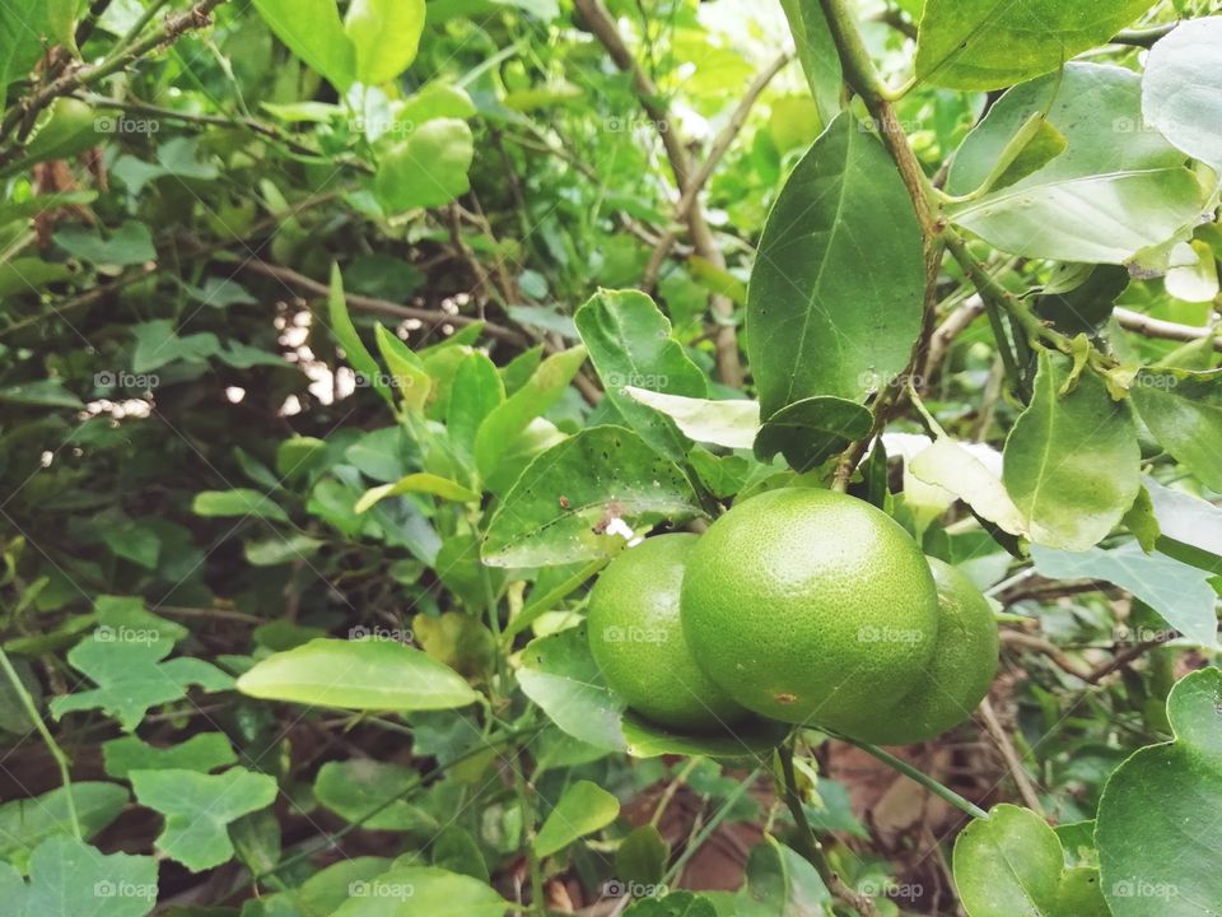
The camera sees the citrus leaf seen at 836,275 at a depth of 240 mm.
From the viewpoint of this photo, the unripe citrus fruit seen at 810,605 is 228 mm away.
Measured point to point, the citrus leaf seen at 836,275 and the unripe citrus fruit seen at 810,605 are 66 mm apart.
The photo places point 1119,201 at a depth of 244 mm.
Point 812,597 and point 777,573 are 8 mm apart.
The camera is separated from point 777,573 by 230 mm.
